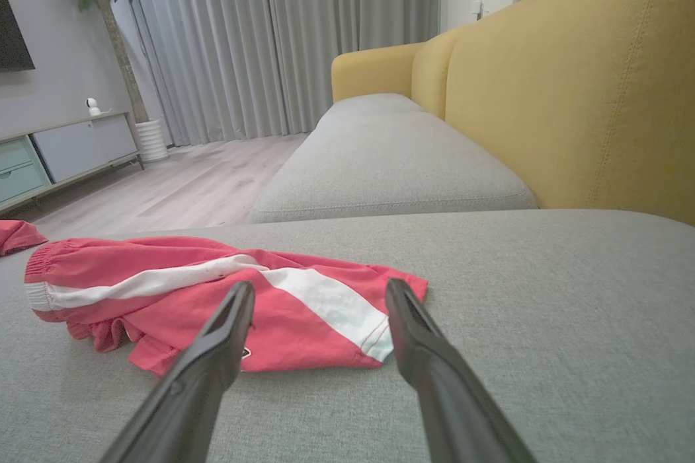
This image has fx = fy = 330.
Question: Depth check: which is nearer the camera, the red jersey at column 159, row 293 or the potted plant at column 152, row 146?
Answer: The red jersey.

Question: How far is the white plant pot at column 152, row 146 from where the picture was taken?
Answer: Approximately 123.8 in.

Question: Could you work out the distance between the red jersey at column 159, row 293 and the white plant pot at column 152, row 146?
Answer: Approximately 136.7 in.

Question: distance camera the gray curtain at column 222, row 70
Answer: Approximately 137.3 in.

